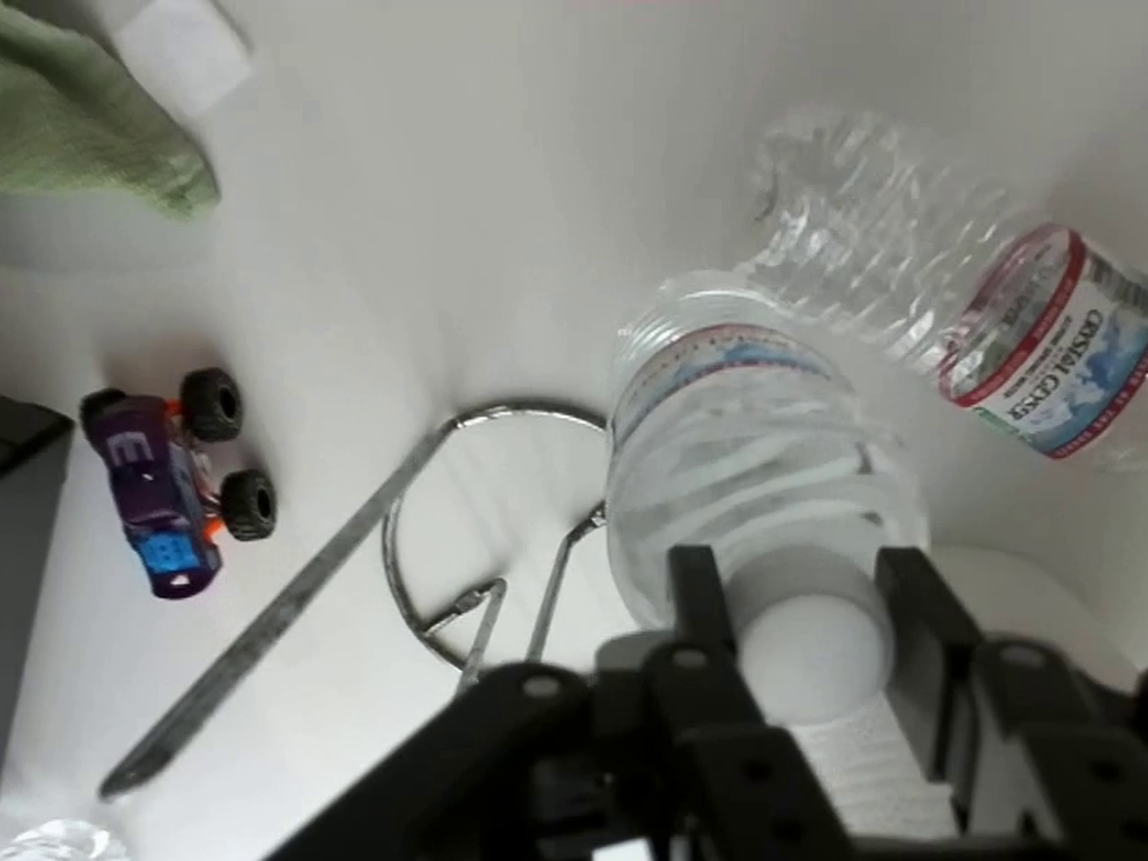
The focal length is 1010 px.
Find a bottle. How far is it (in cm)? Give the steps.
Pixel: (908, 257)
Opposite edges: (952, 400), (1051, 222)
Span in pixels = sqrt((1051 - 952)^2 + (400 - 222)^2) = 204 px
Actual span ≈ 6.8 cm
Depth = focal length * actual span / span in pixels = 1010 * 6.8 / 204 = 33.7 cm
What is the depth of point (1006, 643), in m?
0.130
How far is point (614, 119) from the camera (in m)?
0.366
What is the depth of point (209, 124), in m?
0.373
